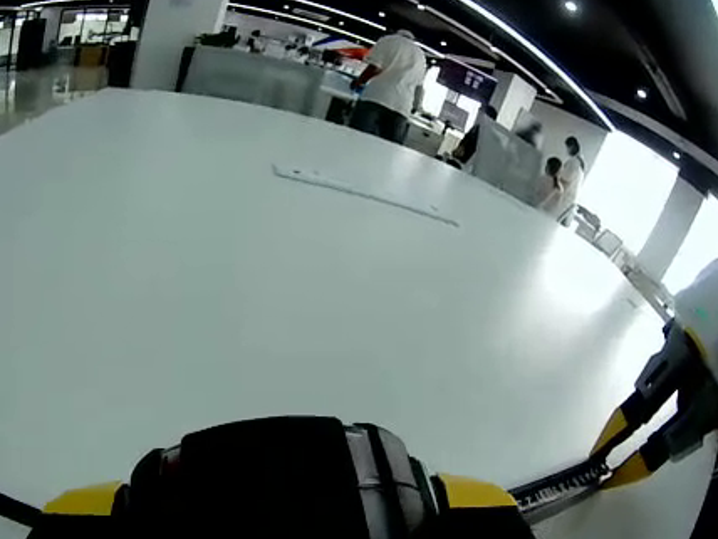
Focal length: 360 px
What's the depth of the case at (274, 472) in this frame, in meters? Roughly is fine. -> 0.06 meters
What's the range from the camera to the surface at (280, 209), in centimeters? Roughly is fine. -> 36 centimeters
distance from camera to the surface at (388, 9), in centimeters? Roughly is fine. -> 524 centimeters
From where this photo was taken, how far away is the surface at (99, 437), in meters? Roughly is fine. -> 0.11 meters
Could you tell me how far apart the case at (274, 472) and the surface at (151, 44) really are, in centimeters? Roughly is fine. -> 600 centimeters
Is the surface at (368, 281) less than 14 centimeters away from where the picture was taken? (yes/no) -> no
